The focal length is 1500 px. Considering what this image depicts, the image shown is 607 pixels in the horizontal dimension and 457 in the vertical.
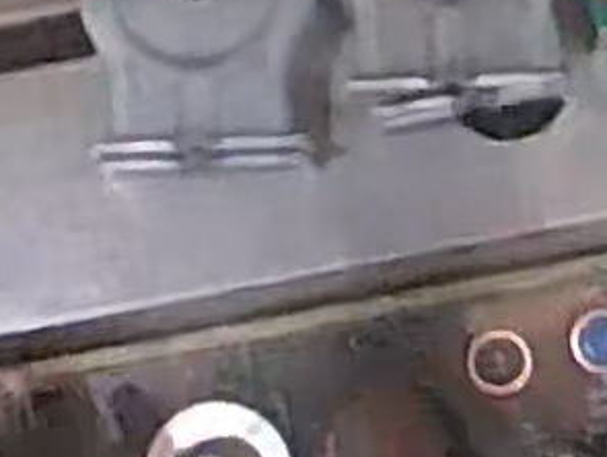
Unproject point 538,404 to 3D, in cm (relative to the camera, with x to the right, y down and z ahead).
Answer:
(11.0, 8.3, 69.8)

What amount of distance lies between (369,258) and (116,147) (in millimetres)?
135

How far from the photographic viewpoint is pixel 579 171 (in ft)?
2.188

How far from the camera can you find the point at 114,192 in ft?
2.275

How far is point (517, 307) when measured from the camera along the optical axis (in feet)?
2.282

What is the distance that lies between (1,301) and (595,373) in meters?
0.277

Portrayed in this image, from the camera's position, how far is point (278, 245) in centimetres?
70.4

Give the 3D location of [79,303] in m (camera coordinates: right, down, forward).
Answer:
(-0.103, 0.035, 0.696)

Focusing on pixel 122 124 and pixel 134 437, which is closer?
pixel 122 124

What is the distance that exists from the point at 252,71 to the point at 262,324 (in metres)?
0.139

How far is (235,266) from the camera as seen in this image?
0.706m

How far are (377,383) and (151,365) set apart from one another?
0.356 feet

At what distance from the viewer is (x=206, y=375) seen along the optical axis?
719 millimetres

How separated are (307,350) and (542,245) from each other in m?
0.123

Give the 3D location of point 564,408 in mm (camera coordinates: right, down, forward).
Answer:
(123, 85, 699)

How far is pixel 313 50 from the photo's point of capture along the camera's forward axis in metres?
0.645

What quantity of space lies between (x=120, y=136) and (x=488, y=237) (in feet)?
0.578

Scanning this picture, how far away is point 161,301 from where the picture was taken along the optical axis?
0.703 meters

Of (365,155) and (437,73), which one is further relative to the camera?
(365,155)

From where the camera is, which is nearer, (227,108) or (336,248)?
(227,108)

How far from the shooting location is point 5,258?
0.689 m
